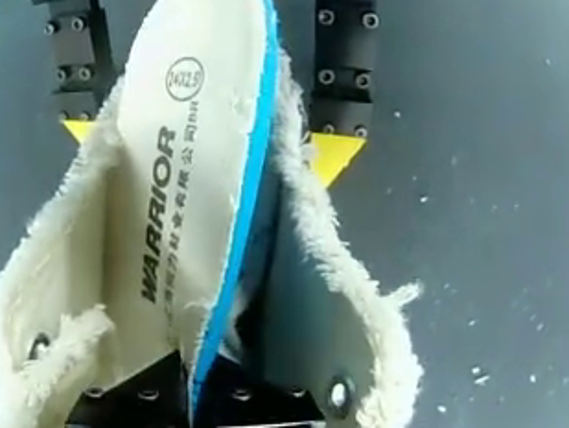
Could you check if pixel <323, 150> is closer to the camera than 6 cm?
no
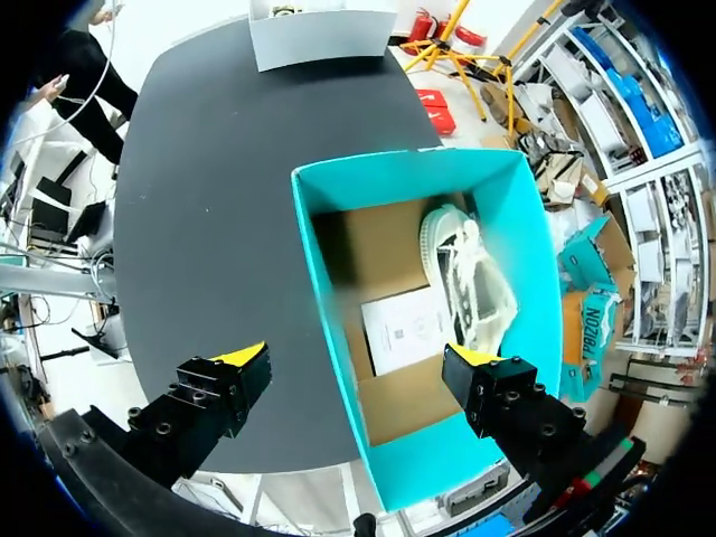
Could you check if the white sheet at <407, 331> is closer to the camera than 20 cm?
no
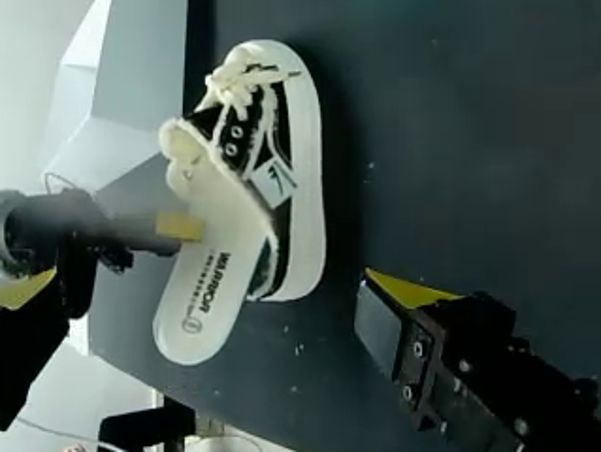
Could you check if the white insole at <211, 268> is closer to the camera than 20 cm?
no
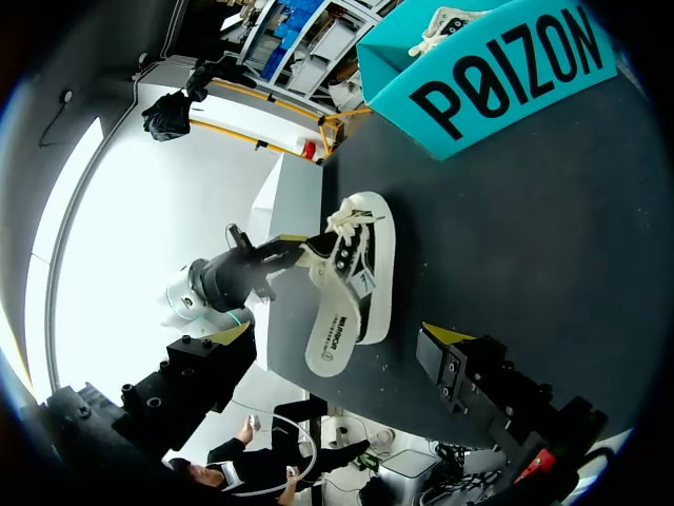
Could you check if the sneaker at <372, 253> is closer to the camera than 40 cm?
yes
